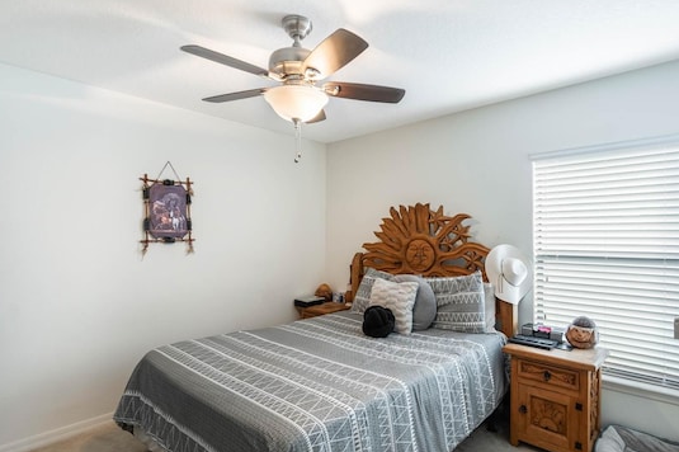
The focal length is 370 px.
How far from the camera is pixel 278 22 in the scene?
1868 mm

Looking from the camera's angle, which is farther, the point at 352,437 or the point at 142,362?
the point at 142,362

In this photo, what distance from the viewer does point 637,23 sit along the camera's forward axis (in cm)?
183

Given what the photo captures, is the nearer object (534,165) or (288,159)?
(534,165)

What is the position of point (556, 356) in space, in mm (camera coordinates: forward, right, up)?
(2181, 1343, -806)

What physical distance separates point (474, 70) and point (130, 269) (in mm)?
2927

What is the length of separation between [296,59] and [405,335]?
1.89 meters

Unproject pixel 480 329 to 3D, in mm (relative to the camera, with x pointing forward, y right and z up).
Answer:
(2580, 1021, -750)

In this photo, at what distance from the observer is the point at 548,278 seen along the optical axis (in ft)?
8.92

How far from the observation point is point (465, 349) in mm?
2257

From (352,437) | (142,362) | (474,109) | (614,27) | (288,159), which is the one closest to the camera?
(352,437)

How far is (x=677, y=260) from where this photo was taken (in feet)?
7.18

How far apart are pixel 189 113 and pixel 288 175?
1.15m

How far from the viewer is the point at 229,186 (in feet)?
11.6

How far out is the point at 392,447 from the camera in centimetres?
163

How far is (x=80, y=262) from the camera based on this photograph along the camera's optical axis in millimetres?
2726

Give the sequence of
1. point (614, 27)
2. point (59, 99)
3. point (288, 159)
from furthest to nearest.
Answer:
point (288, 159) → point (59, 99) → point (614, 27)

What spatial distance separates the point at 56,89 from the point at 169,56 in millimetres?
1011

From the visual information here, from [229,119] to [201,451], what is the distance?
2795mm

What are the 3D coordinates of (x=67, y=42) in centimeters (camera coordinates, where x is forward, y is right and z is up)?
(218, -153, 103)

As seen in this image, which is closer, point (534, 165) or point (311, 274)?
point (534, 165)

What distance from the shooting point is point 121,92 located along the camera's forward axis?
291 centimetres

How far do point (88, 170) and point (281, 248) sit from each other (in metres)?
1.81
